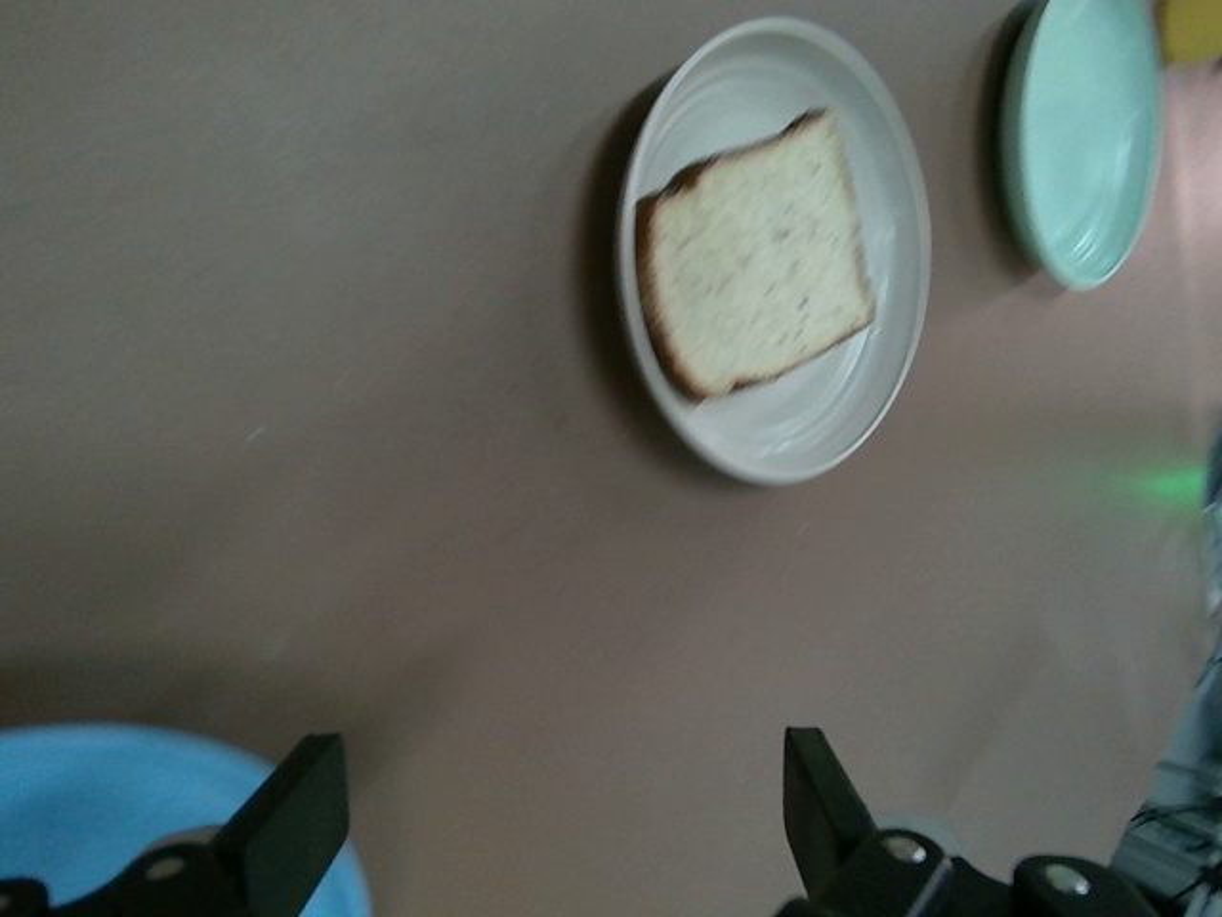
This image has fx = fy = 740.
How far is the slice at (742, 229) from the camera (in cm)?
34.7
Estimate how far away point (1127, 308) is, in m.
0.622
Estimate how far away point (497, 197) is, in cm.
27.8
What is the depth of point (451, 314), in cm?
27.3
